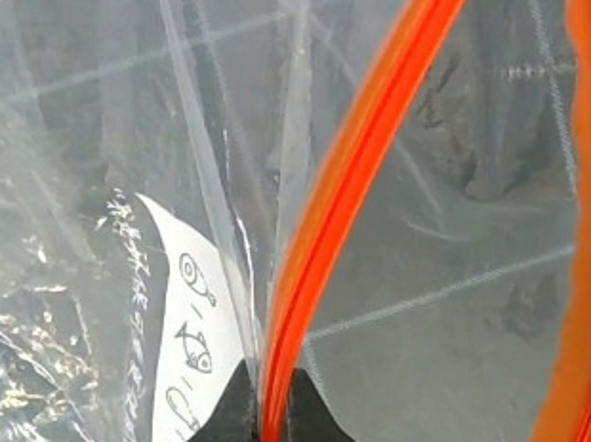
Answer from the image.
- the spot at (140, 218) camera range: 0.26 m
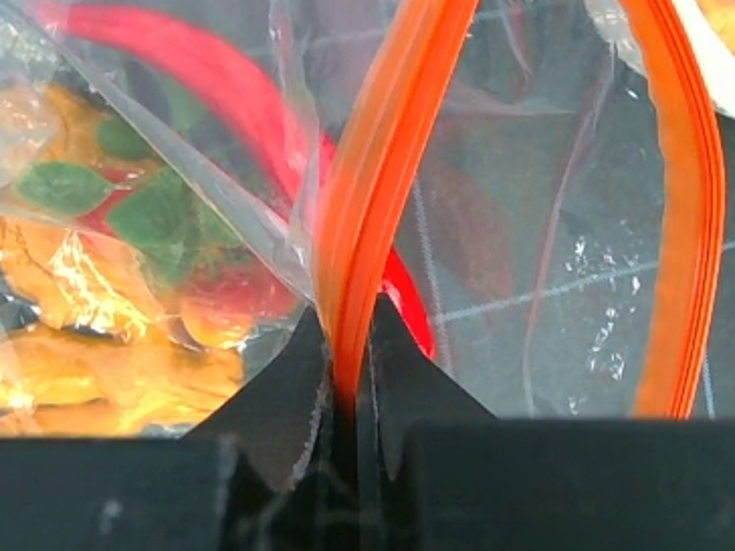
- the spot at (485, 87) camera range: 0.29 m
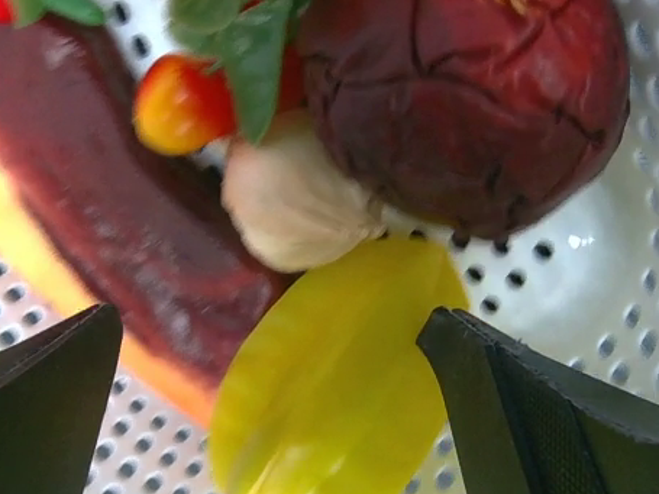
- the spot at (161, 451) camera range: 0.21 m
